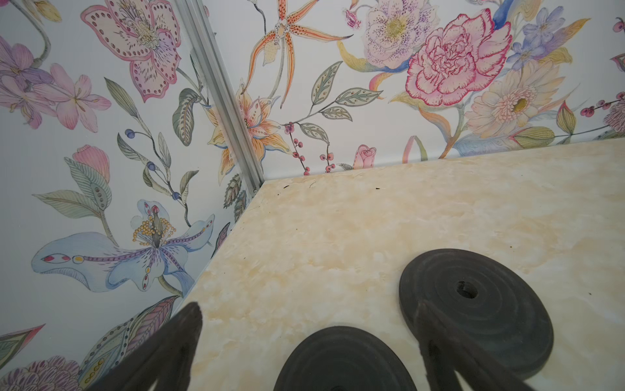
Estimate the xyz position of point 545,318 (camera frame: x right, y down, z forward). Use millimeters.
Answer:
(191, 97, 177)

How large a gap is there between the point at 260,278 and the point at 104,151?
252 millimetres

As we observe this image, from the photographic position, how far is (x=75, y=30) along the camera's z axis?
10.23 inches

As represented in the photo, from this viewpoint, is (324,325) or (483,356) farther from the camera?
(324,325)

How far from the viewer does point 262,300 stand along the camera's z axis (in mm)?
262

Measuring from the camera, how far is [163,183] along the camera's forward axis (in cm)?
35.2

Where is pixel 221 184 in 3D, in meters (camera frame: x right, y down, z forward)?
(-0.191, -0.012, 0.478)

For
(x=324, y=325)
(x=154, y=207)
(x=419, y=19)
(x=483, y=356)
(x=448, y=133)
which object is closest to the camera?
(x=483, y=356)

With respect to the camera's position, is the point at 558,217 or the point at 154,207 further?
the point at 154,207

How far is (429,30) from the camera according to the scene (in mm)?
367

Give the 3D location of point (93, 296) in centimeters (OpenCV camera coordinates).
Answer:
(-25.5, 11.7, 25.8)

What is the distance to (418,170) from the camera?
41.0cm

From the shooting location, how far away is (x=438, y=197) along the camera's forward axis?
13.34 inches

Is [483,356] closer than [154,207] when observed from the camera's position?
Yes

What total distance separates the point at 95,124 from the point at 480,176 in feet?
1.818

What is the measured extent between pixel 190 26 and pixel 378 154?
44.0 centimetres

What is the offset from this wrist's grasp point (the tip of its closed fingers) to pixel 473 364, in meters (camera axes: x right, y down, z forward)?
(0.048, -0.003, -0.032)

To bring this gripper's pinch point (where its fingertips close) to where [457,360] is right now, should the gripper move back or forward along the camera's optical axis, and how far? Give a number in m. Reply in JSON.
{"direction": "back", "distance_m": 0.026}

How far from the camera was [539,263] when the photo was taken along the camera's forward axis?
0.226 m

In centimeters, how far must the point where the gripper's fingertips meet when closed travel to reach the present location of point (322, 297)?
16.5

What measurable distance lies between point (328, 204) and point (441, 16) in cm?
34.1

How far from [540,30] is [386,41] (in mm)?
229

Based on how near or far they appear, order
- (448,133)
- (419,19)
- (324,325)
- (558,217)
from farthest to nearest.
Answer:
(448,133)
(419,19)
(558,217)
(324,325)

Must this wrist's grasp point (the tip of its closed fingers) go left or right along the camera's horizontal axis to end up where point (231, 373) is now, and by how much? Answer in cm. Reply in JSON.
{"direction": "left", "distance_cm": 7.2}

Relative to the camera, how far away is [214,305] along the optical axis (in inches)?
10.72

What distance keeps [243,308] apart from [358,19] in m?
0.455

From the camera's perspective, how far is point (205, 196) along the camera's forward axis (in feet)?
1.422
